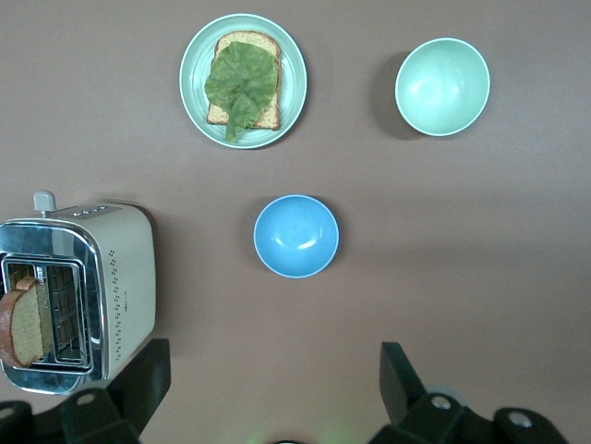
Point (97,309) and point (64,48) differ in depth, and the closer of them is point (97,309).
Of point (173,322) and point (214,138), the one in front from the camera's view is point (214,138).
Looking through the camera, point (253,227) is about 624 millimetres away.
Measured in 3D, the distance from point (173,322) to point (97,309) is 205 millimetres.
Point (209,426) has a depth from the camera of 705 millimetres.
